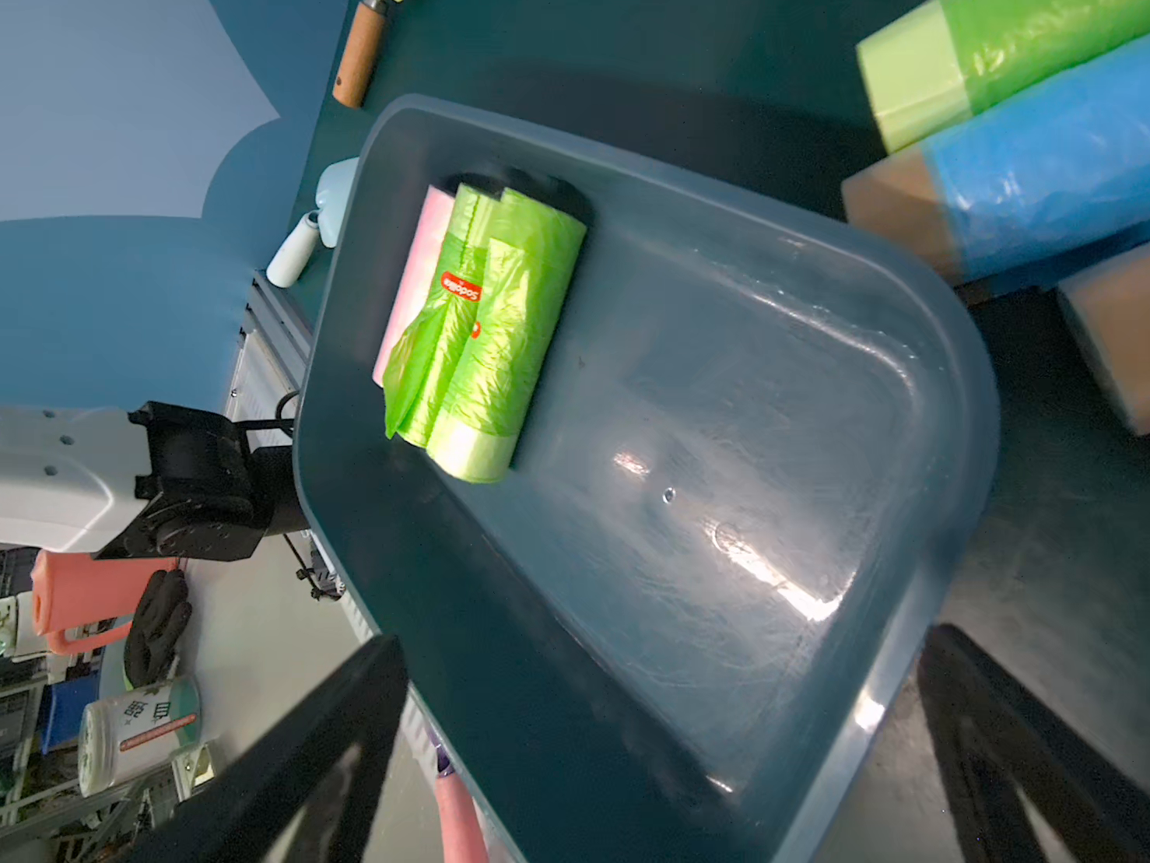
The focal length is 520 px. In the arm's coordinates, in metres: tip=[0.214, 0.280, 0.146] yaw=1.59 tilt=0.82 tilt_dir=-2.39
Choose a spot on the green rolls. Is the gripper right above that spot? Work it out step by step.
Green rolls: at (492, 335)
Where the gripper would land: (856, 552)
Error right in the image ~ -0.170 m
Error up in the image ~ 0.091 m
Image right, in the arm's axes = (cos(yaw), sin(yaw)) = (cos(1.59), sin(1.59)) = (-0.019, 1.000)
Image up, in the arm's axes = (-sin(yaw), cos(yaw)) = (-1.000, -0.019)
Move = error right * image right + error up * image up = -0.170 * (-0.019, 1.000) + 0.091 * (-1.000, -0.019) = (-0.088, -0.172) m
New position = tip + move = (0.214, 0.280) + (-0.088, -0.172) = (0.126, 0.108) m
Distance to move = sqrt((-0.088)**2 + (-0.172)**2) = 0.193 m
Lined up (within 0.02 m)? 0.193 >= 0.02, so no
